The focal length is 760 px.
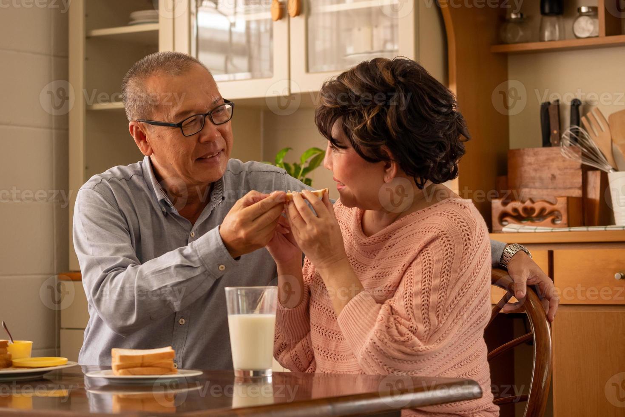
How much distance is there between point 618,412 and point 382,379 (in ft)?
4.93

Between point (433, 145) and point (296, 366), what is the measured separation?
50 cm

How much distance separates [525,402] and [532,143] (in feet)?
3.29

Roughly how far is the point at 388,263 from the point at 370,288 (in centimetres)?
6

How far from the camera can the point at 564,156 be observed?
8.91ft

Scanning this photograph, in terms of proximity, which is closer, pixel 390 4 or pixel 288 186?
pixel 288 186

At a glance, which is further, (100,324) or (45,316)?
(45,316)

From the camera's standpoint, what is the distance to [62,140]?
128 inches

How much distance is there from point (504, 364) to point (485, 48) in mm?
1198

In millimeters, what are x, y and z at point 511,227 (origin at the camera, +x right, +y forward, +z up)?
(662, 2518, -64)

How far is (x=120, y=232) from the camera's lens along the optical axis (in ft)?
5.28

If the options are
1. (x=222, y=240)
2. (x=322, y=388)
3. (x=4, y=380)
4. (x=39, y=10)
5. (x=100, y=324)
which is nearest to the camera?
(x=322, y=388)

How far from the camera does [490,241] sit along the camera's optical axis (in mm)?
1396

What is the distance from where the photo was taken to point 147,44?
11.0ft

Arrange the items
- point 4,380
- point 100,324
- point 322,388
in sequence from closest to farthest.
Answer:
point 322,388 < point 4,380 < point 100,324

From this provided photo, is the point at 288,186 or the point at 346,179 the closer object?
the point at 346,179

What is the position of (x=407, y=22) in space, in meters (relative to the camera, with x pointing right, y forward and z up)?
(0.32, 2.54, 0.62)

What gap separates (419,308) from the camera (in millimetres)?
1189

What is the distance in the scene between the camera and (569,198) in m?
2.59

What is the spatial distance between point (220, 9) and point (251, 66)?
0.28m

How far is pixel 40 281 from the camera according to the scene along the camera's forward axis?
10.3 feet

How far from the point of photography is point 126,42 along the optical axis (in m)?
3.33

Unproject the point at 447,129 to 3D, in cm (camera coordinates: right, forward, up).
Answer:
(24, 138, 14)
